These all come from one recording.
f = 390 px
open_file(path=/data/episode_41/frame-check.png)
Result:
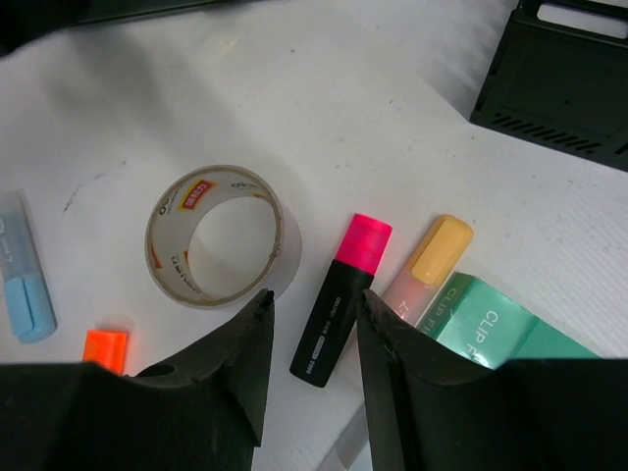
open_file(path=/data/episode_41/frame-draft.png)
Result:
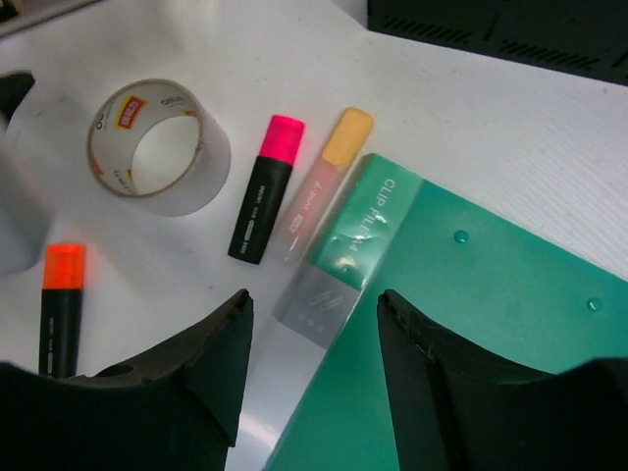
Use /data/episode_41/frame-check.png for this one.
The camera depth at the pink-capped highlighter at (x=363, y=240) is 232 mm.
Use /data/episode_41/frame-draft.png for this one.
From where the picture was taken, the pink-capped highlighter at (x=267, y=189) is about 263 mm away.
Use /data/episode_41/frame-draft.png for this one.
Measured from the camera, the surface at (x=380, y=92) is 278 mm away.
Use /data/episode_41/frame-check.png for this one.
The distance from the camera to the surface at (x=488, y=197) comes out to 240 mm.
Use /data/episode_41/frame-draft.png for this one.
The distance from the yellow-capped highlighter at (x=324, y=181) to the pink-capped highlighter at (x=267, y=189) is 39 mm.
